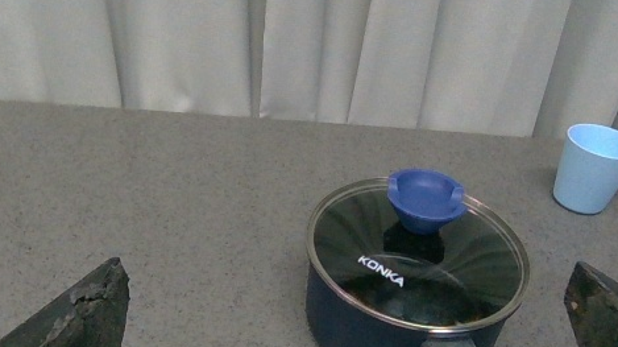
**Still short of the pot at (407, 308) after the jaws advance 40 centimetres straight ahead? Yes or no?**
no

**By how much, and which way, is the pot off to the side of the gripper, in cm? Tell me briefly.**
For the pot: 6 centimetres right.

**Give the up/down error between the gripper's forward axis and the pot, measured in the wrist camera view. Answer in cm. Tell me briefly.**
Roughly 17 centimetres down.

